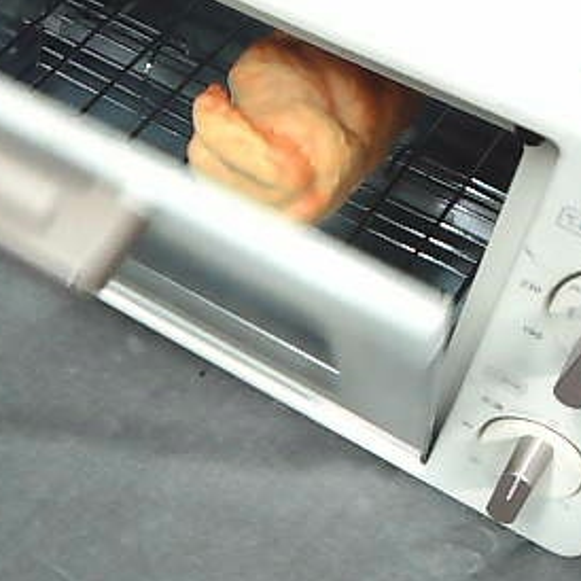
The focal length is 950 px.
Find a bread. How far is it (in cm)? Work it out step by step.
Location: (302, 124)
Endpoints: (211, 87), (376, 166)
Size in the image = √((376 - 211)² + (166 - 87)²) = 183 px
Physical size ≈ 6.1 cm
Depth = focal length × physical size / size in the image = 950 × 6.1 / 183 = 31.7 cm
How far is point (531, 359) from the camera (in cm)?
27.4
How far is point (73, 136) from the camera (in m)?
0.245
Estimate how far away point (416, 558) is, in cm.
38.2
